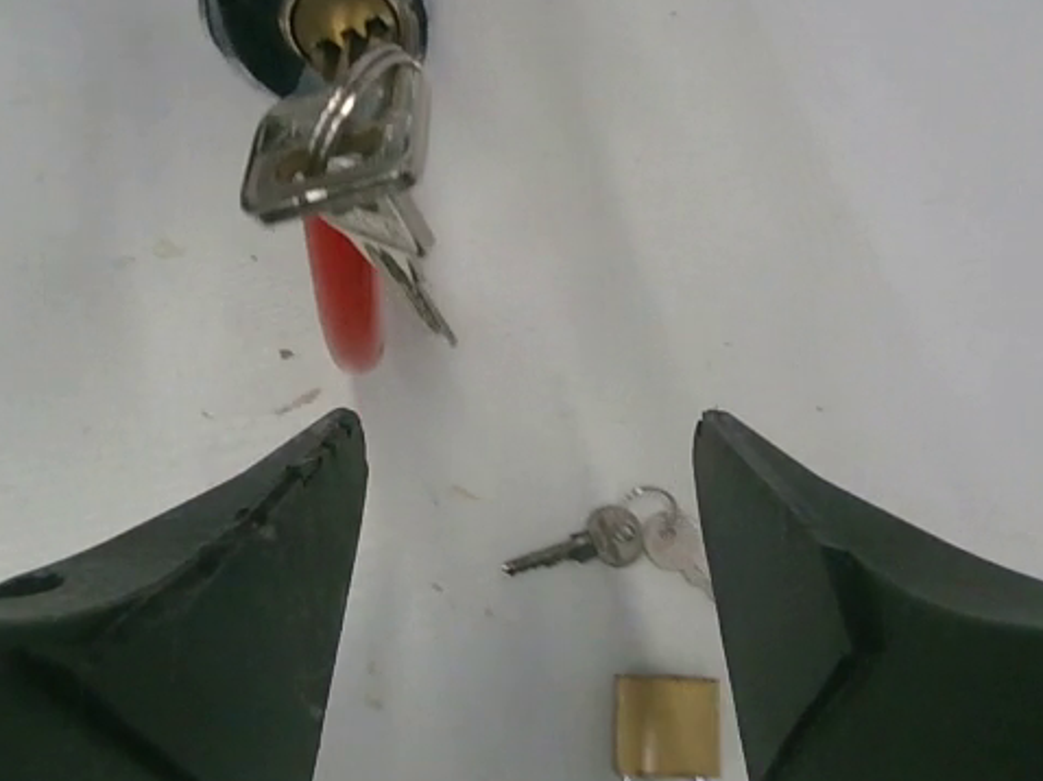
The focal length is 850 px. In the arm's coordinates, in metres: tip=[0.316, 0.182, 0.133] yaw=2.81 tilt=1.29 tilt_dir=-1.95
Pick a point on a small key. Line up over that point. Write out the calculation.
Small key: pixel (612, 537)
Where the gripper would land: (468, 542)
Gap right in the image ≈ 0.045 m
Gap up in the image ≈ 0.002 m
Image right, in the arm's axes = (cos(yaw), sin(yaw)) = (cos(2.81), sin(2.81)) = (-0.946, 0.326)
Image up, in the arm's axes = (-sin(yaw), cos(yaw)) = (-0.326, -0.946)
Move = gap right * image right + gap up * image up = 0.045 * (-0.946, 0.326) + 0.002 * (-0.326, -0.946) = (-0.043, 0.013) m
Target = tip + move = (0.316, 0.182) + (-0.043, 0.013) = (0.273, 0.195) m
Distance to move = sqrt((-0.043)^2 + 0.013^2) = 0.045 m
Lined up before moving (within 0.02 m)? 0.045 >= 0.02, so no
